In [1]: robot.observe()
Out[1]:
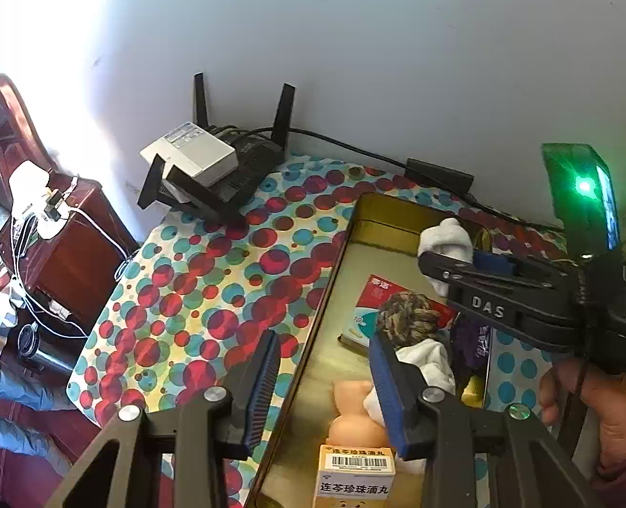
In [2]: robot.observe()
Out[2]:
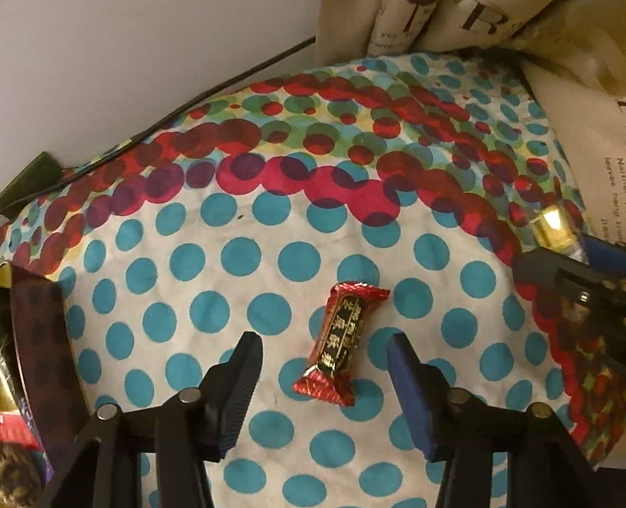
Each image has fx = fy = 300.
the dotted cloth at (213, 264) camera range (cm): 16.8
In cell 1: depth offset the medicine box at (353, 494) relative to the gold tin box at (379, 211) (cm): -18.1
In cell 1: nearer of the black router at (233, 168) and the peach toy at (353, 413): peach toy
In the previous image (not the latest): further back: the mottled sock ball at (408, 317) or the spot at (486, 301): mottled sock ball at (408, 317)
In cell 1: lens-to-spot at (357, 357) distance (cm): 26.1
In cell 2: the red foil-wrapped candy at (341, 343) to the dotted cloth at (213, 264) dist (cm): 8.7
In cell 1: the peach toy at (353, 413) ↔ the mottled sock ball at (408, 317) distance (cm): 8.4
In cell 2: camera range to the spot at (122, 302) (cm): 15.8
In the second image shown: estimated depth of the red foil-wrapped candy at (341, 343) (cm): 13.5
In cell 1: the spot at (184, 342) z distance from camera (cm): 26.9
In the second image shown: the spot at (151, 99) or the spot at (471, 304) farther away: spot at (151, 99)
